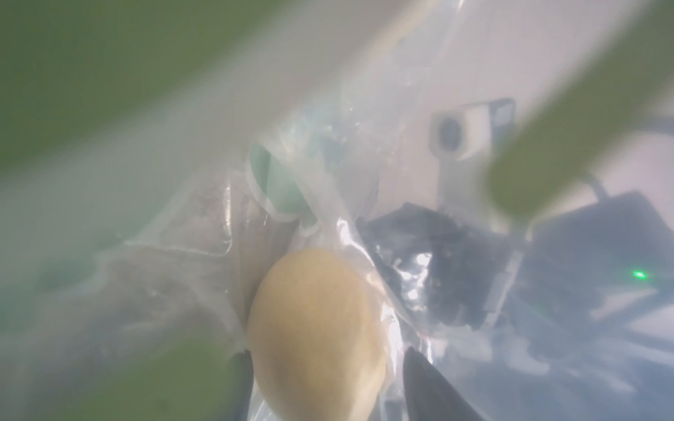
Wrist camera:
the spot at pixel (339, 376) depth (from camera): 75 mm
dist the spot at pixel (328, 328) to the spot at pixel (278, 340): 17 mm
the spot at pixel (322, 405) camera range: 73 mm
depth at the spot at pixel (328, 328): 79 mm
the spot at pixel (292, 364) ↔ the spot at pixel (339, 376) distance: 15 mm
